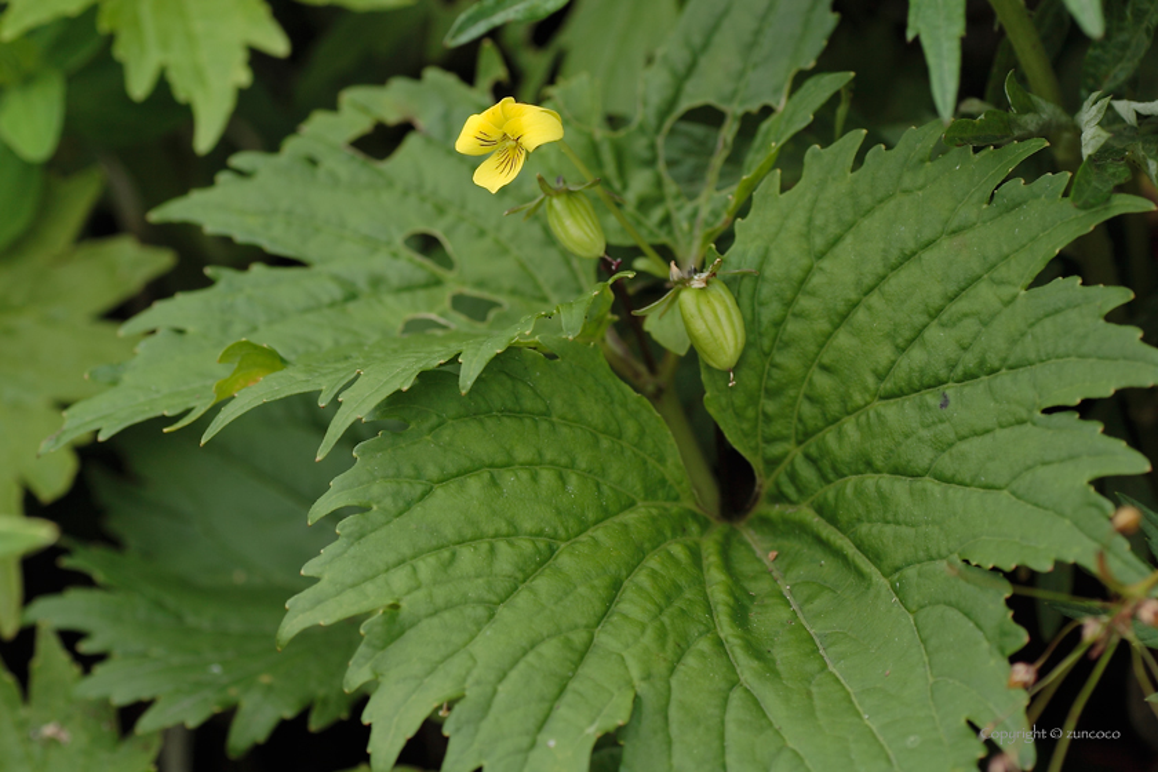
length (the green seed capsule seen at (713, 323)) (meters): 0.011
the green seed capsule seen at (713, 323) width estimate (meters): 0.007
